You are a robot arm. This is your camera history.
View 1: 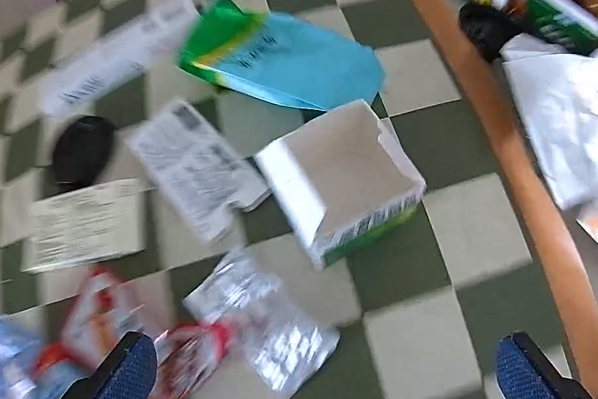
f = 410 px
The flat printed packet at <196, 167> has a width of 0.073 m.
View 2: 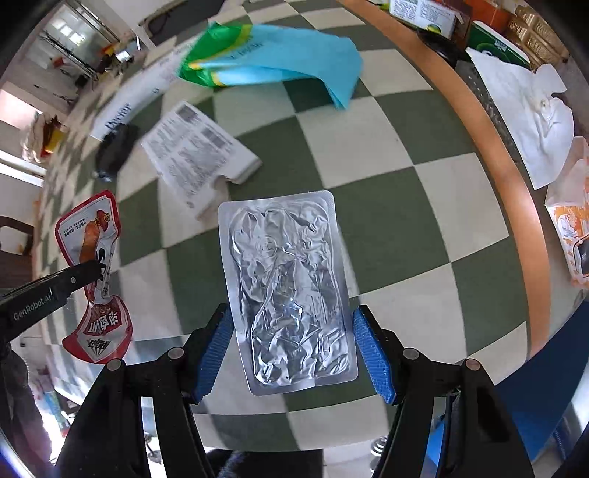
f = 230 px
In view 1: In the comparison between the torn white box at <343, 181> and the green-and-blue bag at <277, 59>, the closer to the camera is the torn white box.
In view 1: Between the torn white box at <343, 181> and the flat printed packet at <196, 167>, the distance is 0.159 m.
